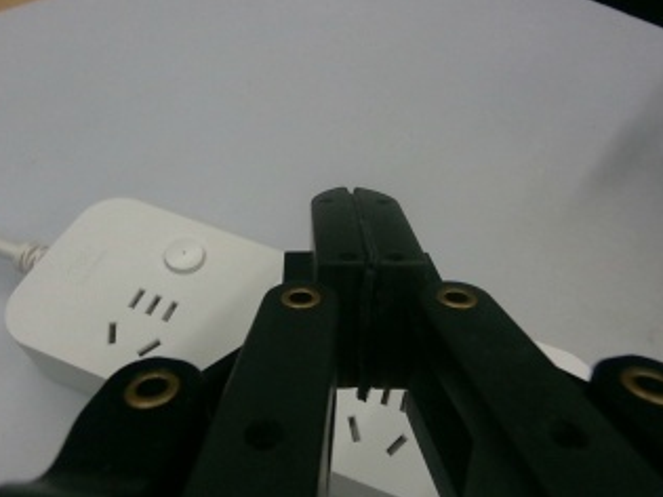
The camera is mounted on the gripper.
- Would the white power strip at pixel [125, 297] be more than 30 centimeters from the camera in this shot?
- Nope
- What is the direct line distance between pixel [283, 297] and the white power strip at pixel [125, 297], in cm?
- 10.3 centimeters
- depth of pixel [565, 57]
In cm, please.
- 35.8 centimeters
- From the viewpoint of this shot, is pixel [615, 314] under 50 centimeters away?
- Yep
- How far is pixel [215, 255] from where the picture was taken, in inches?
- 6.8 inches
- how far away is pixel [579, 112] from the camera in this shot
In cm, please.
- 31.5 centimeters
